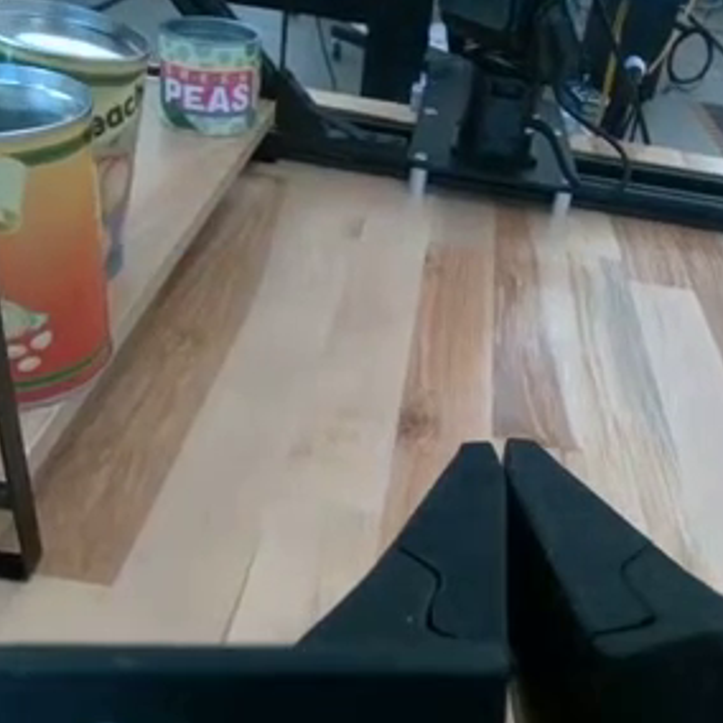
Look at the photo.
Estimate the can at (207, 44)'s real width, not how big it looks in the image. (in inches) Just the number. 2.3
